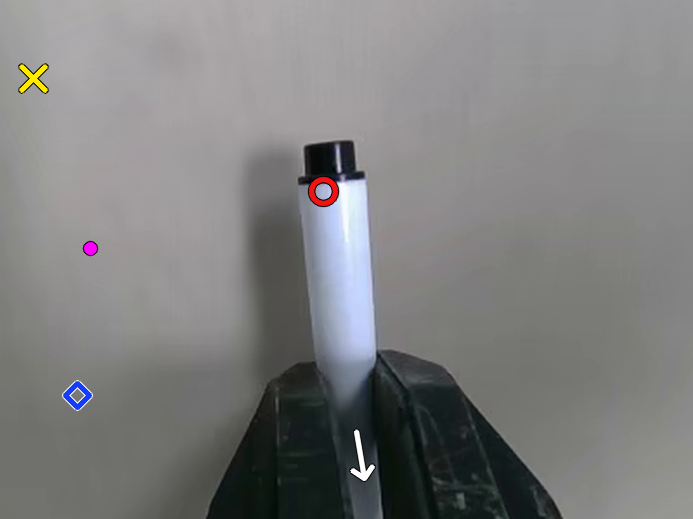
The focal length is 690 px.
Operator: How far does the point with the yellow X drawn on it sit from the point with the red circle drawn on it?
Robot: 2.0 inches.
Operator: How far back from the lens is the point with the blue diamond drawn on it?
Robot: 4.2 inches.
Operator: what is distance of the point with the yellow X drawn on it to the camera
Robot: 4.0 inches.
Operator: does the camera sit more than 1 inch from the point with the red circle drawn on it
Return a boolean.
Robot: True
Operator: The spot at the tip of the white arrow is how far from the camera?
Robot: 3.6 inches.
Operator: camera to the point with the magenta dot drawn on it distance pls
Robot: 4.2 inches.
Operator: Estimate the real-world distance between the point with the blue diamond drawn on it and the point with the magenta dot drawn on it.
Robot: 1.0 inches.
